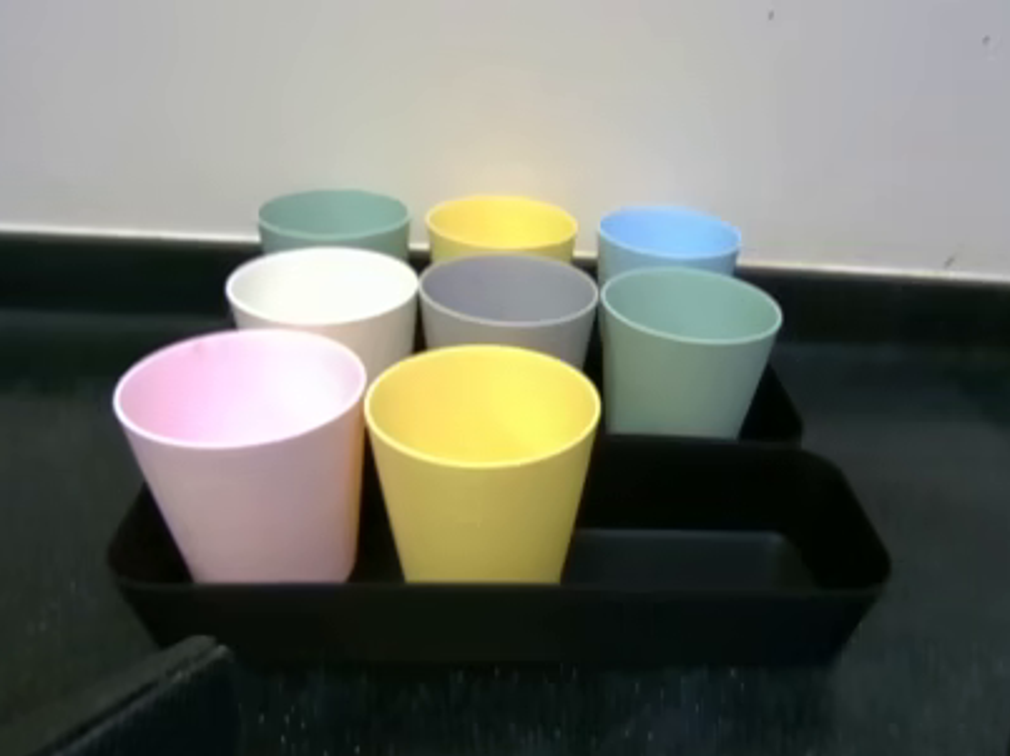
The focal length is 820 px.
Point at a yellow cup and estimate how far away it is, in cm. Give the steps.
Pixel: (481, 410)
Opposite edges: (482, 347), (482, 581)
Size in the image = 581 - 347 = 234 px
Real size ≈ 8.3 cm
Distance = focal length · real size / size in the image = 820 · 8.3 / 234 = 29.1 cm
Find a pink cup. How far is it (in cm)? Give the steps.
Pixel: (239, 400)
Opposite edges: (239, 332), (239, 581)
Size in the image = 581 - 332 = 249 px
Real size ≈ 8.7 cm
Distance = focal length · real size / size in the image = 820 · 8.7 / 249 = 28.7 cm
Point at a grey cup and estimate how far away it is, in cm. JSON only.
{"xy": [503, 300], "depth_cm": 36.5}
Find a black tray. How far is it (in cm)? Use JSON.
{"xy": [727, 561], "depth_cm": 33.5}
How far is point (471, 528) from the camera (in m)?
0.249
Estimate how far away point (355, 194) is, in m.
0.422
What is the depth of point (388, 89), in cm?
42.7
